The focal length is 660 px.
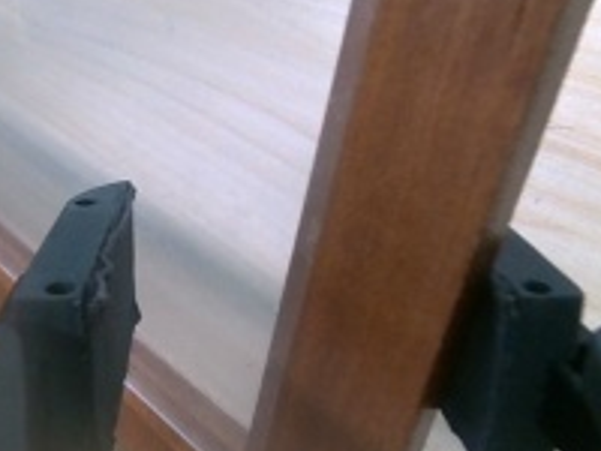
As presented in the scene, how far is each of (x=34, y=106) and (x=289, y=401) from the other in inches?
3.18

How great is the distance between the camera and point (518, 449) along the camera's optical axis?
0.078 m

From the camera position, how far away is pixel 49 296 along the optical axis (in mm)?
69

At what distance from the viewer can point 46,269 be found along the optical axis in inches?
2.91

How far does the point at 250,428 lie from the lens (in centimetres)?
9.8

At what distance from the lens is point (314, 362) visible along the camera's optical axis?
3.24 inches

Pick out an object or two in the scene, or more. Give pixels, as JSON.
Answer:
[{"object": "pane", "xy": [70, 28]}]

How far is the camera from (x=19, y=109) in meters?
0.130

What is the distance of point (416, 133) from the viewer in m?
0.068

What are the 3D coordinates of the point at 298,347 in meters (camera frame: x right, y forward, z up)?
(-0.001, 0.083, -0.015)

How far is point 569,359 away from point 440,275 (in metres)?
0.018

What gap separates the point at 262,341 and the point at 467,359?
0.028m

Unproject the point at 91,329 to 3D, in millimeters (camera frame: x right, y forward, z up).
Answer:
(-24, 72, -12)

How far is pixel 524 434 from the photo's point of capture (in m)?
0.077

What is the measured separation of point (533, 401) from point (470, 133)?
31 mm

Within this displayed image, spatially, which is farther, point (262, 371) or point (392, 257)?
point (262, 371)

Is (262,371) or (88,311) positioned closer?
(88,311)
